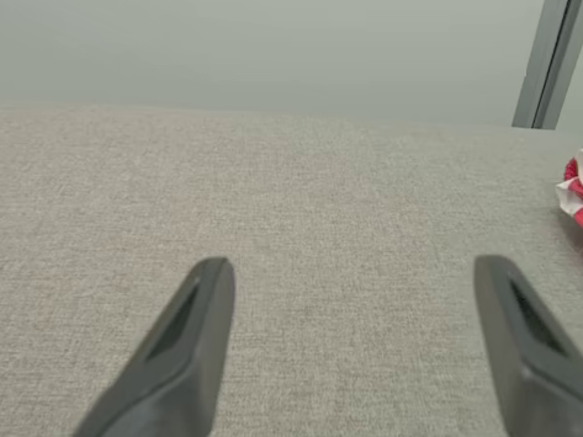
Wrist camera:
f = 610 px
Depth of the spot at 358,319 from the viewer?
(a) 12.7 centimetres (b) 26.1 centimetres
(b)
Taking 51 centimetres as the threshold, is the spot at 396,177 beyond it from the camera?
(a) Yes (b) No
(b)
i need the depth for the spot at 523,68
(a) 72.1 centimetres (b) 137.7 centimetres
(a)
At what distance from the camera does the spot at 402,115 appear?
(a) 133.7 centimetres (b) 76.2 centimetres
(b)
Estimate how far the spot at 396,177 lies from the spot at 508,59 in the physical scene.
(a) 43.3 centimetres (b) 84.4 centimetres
(a)
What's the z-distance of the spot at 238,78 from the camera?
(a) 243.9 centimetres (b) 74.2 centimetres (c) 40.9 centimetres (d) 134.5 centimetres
(b)
